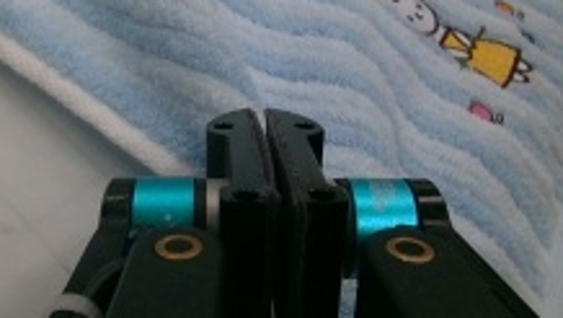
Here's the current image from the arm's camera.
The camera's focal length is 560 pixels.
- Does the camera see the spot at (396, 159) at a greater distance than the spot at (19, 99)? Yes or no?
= yes
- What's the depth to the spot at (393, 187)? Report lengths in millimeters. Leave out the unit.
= 84
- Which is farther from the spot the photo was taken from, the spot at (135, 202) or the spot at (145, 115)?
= spot at (145, 115)
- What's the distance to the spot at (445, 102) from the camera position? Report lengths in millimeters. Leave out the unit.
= 169
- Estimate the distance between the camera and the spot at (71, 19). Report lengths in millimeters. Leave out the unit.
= 123
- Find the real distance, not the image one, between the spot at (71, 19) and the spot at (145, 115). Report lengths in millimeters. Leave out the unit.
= 34
